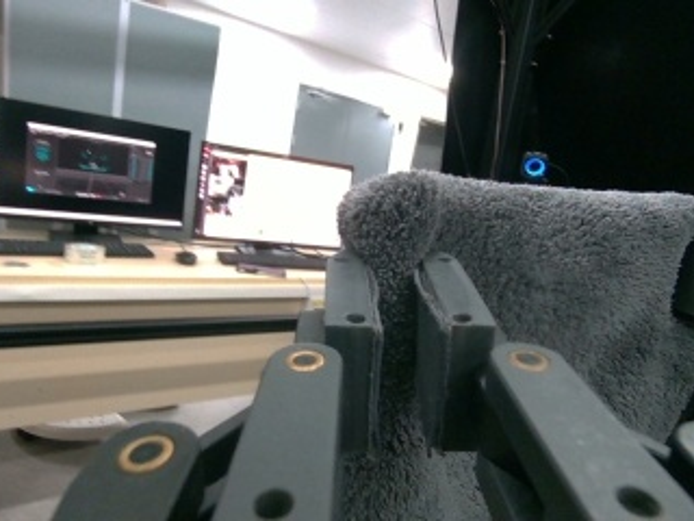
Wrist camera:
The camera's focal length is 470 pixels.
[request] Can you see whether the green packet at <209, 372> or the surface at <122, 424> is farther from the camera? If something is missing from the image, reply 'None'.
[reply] None
